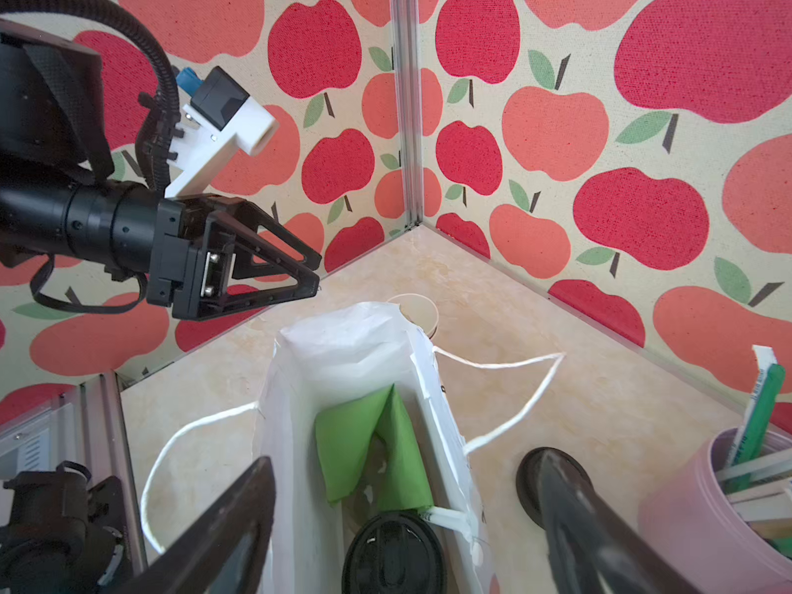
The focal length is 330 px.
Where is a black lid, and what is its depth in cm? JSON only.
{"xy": [395, 553], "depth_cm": 27.9}
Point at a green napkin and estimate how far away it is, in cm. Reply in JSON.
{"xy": [372, 415], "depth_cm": 34.4}
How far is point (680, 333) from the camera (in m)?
0.52
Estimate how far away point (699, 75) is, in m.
0.39
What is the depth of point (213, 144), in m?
0.21
